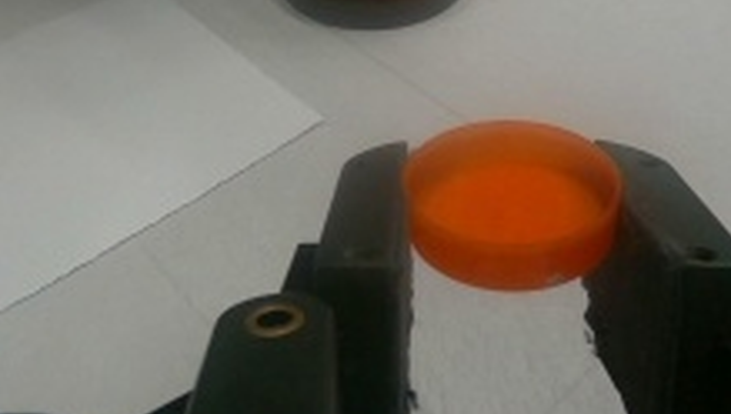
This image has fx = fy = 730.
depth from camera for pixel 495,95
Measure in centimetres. About 21.7 cm
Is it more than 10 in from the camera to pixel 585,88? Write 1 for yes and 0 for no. 0
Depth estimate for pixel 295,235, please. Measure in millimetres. About 187 mm
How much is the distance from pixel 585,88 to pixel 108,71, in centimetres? About 15.0 cm
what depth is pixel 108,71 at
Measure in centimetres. About 23.5 cm
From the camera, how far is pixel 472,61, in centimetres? About 22.8 cm
